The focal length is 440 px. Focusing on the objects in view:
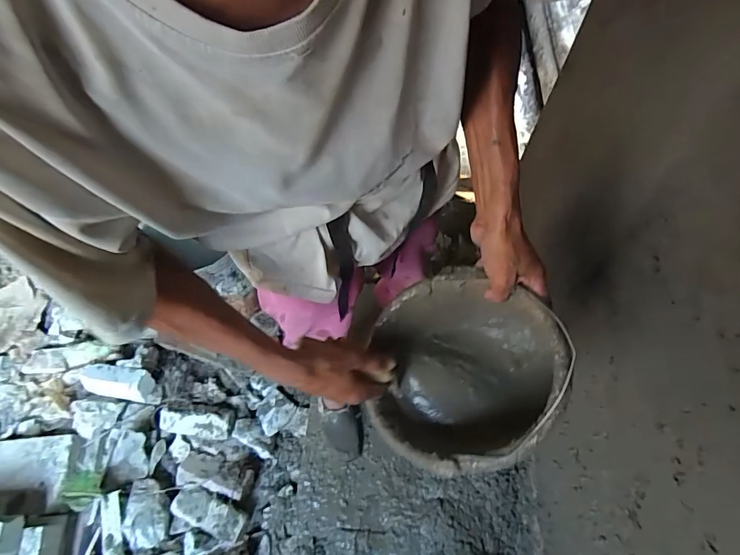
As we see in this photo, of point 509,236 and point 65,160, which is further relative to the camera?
point 509,236

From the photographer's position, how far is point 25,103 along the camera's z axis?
19.7cm

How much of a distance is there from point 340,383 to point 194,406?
0.998 meters

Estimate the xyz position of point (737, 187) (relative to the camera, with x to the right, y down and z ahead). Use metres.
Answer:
(0.432, -0.105, 0.516)

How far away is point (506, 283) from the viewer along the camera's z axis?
0.483 meters

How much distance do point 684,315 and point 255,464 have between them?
1166 millimetres

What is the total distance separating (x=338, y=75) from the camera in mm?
250

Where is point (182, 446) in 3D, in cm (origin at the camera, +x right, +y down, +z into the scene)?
(-56.4, 50.8, 132.5)

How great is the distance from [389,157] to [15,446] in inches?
58.58

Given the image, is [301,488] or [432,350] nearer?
[432,350]

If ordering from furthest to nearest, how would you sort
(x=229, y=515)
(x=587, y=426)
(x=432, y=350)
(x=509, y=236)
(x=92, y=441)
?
(x=92, y=441) > (x=229, y=515) > (x=587, y=426) > (x=432, y=350) > (x=509, y=236)

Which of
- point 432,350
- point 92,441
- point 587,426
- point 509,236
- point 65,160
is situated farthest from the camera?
point 92,441

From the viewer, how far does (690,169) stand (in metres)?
0.598

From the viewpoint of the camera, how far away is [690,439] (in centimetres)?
57.0

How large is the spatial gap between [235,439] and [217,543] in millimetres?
275

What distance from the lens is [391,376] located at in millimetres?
576

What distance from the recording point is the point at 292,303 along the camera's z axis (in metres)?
0.683

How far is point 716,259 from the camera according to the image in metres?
0.544

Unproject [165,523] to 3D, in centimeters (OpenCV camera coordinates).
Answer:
(-54.7, 65.6, 117.3)

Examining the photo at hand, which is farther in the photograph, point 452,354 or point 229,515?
point 229,515

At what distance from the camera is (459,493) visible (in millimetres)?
1182

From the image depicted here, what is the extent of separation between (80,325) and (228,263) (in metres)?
0.669

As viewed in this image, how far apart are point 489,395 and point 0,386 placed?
62.91 inches
